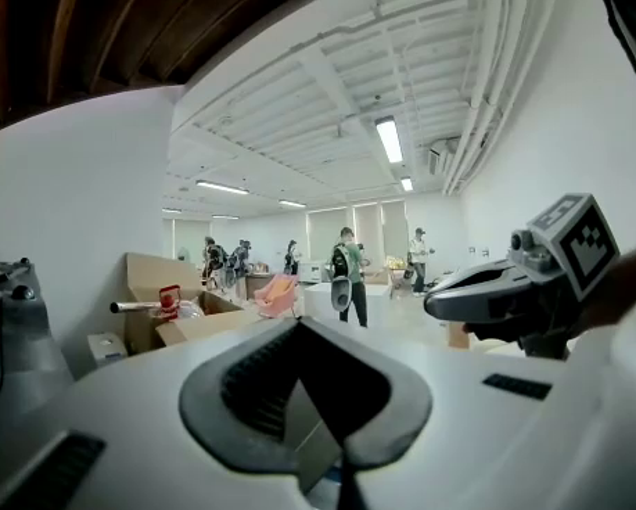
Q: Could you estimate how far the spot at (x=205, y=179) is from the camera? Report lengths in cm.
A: It's roughly 355.4 centimetres from the lens.
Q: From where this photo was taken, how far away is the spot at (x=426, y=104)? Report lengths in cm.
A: Close to 177.8 centimetres.
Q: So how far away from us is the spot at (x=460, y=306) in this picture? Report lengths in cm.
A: It's 17.9 centimetres away.
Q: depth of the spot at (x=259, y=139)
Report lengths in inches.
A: About 95.4 inches.
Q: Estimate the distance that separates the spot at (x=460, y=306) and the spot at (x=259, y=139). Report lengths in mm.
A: That's roughly 2896 millimetres.
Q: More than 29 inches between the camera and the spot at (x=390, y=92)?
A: yes
